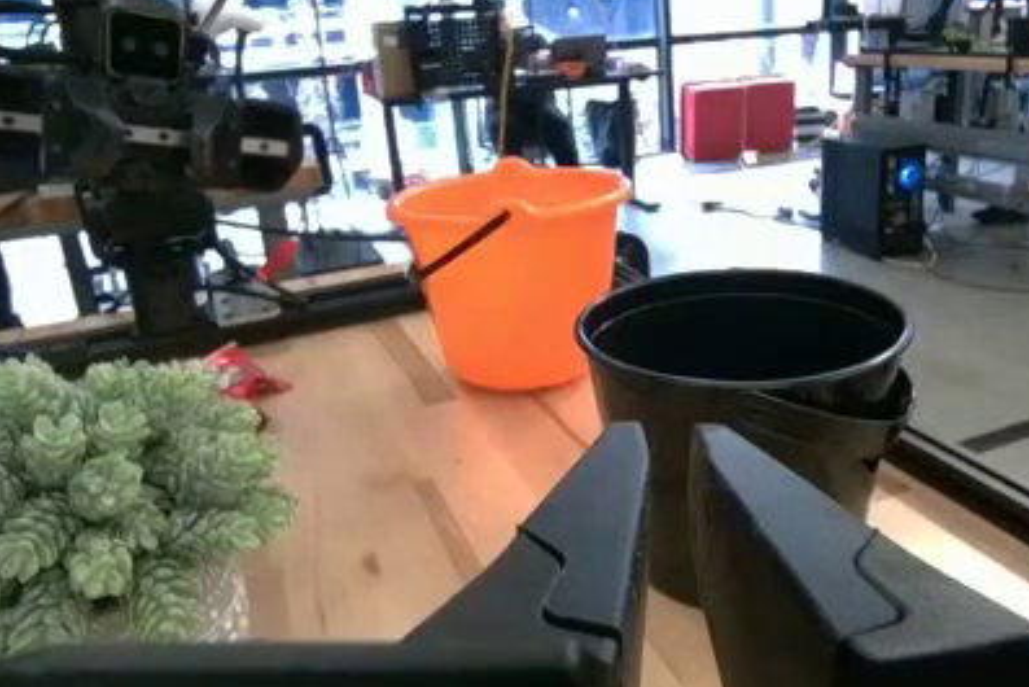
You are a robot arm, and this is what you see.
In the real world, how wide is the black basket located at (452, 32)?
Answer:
About 35.5 centimetres.
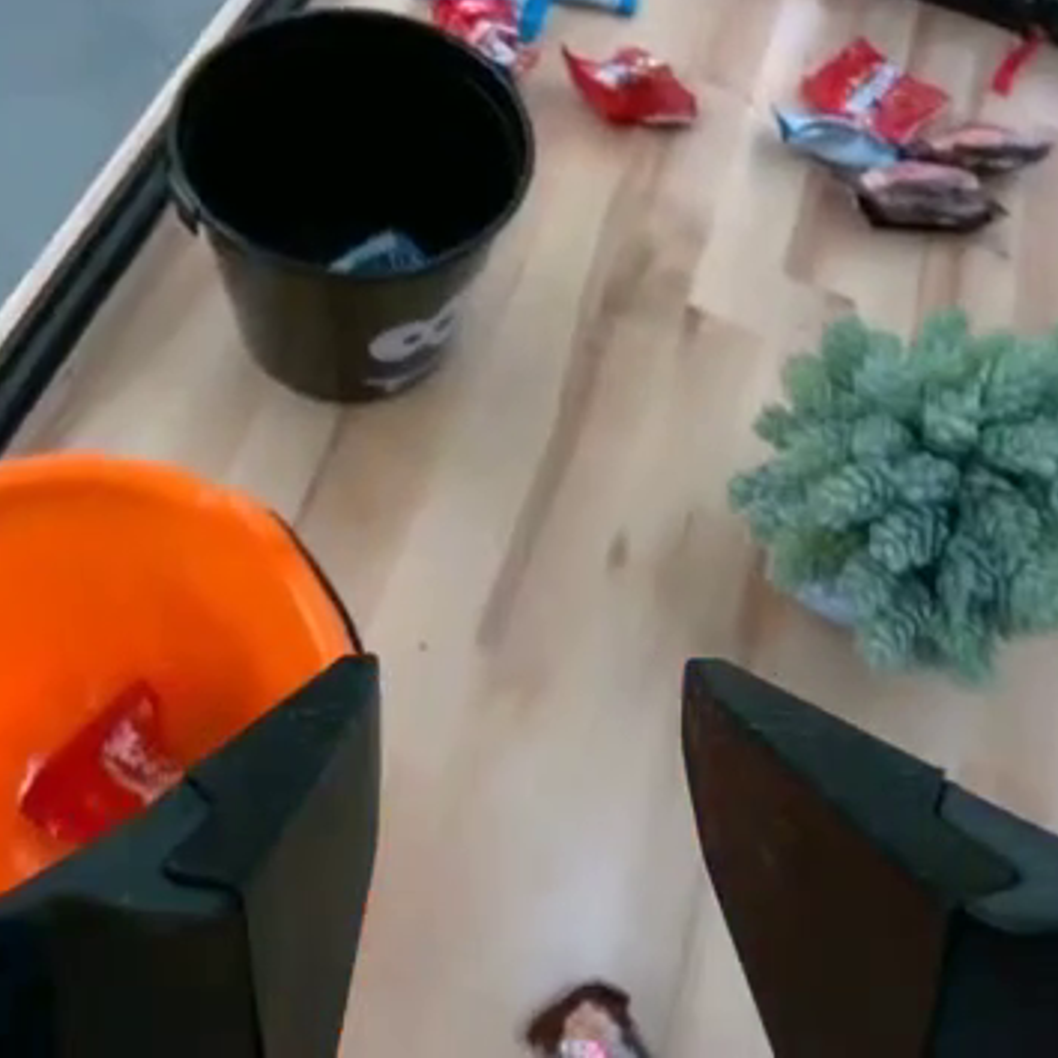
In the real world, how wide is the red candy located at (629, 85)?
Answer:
About 6.5 centimetres.
